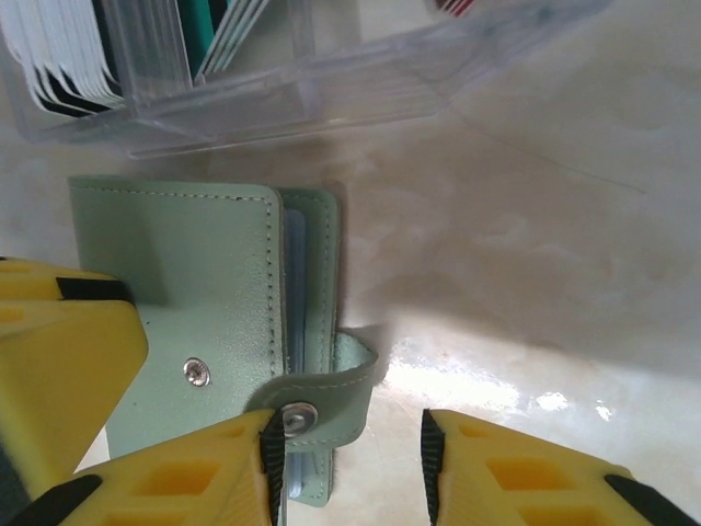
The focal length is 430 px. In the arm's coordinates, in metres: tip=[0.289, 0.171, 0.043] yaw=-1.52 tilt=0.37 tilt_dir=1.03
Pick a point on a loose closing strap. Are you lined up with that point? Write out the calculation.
Loose closing strap: at (330, 400)
Where the gripper would land: (377, 384)
Offset right in the picture ≈ -0.010 m
Offset up in the picture ≈ 0.000 m
Picture right, in the arm's axes = (cos(yaw), sin(yaw)) = (cos(-1.52), sin(-1.52)) = (0.051, -0.999)
Picture up, in the arm's axes = (-sin(yaw), cos(yaw)) = (0.999, 0.051)
Move = offset right * picture right + offset up * picture up = -0.010 * (0.051, -0.999) + 0.000 * (0.999, 0.051) = (-0.001, 0.010) m
New position = tip + move = (0.289, 0.171) + (-0.001, 0.010) = (0.288, 0.181) m
Distance to move = sqrt((-0.001)^2 + 0.010^2) = 0.010 m
Lined up (within 0.02 m)? 0.010 < 0.02, so yes
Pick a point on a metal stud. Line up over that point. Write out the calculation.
Metal stud: at (195, 374)
Where the gripper would land: (377, 384)
Offset right in the picture ≈ -0.052 m
Offset up in the picture ≈ -0.001 m
Picture right, in the arm's axes = (cos(yaw), sin(yaw)) = (cos(-1.52), sin(-1.52)) = (0.051, -0.999)
Picture up, in the arm's axes = (-sin(yaw), cos(yaw)) = (0.999, 0.051)
Move = offset right * picture right + offset up * picture up = -0.052 * (0.051, -0.999) + (-0.001) * (0.999, 0.051) = (-0.004, 0.052) m
New position = tip + move = (0.289, 0.171) + (-0.004, 0.052) = (0.285, 0.223) m
Distance to move = sqrt((-0.004)^2 + 0.052^2) = 0.052 m
Already lined up (within 0.02 m)? 0.052 >= 0.02, so no
